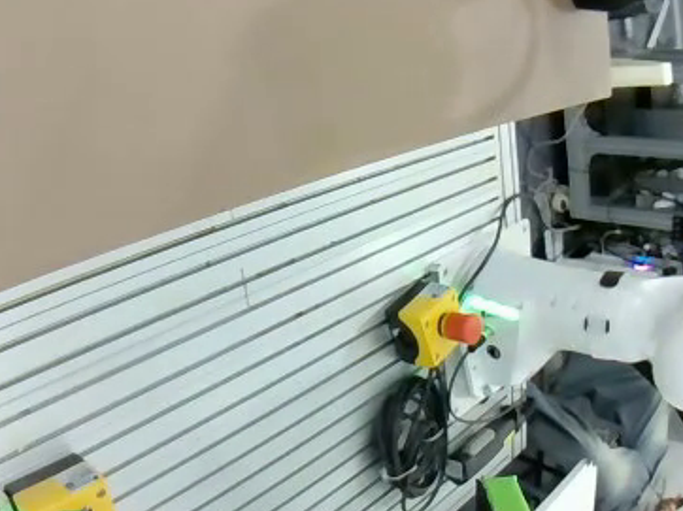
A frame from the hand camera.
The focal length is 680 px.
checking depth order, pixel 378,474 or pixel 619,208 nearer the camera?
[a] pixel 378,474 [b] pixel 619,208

a

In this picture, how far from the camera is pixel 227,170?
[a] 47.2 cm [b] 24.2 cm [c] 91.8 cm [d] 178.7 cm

a

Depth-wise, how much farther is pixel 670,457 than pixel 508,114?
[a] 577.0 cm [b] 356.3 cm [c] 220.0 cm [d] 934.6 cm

c

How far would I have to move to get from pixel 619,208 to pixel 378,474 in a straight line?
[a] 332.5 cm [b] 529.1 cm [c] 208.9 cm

c

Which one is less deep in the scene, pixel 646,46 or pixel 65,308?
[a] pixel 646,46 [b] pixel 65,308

b

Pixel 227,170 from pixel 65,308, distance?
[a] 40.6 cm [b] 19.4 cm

b

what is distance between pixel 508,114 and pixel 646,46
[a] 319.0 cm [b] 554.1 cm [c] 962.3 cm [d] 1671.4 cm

a

